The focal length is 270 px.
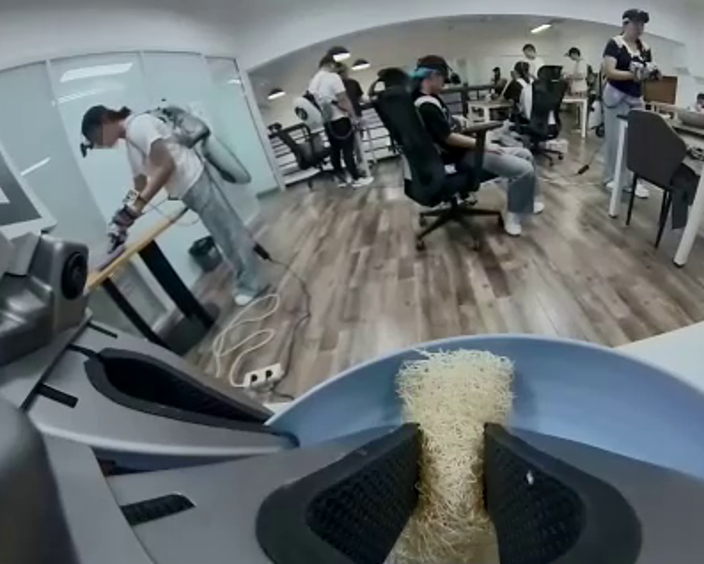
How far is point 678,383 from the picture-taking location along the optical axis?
0.170 feet

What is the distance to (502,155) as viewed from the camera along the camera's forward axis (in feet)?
4.247

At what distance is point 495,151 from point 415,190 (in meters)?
0.525

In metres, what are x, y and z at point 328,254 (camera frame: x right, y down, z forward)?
(-0.182, -0.212, 2.163)

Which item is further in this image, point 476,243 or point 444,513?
point 476,243

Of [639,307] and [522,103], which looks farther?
[522,103]

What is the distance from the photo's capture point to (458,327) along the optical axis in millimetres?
1104

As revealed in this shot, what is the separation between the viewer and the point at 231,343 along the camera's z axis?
1.709m

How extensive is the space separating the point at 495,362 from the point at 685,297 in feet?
5.067

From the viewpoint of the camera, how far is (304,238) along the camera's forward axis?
2.622 m

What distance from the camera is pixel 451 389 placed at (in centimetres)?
9.8

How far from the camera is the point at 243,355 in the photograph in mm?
1560

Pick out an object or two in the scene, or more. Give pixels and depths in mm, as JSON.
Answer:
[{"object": "blue plate", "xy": [669, 423], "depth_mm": 52}]

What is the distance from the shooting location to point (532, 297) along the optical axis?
105.1cm

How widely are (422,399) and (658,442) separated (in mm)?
115

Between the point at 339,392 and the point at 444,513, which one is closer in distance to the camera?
the point at 444,513

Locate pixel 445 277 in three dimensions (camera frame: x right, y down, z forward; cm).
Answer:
(50.7, -2.8, 141.2)

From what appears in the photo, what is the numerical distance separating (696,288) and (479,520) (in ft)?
5.514
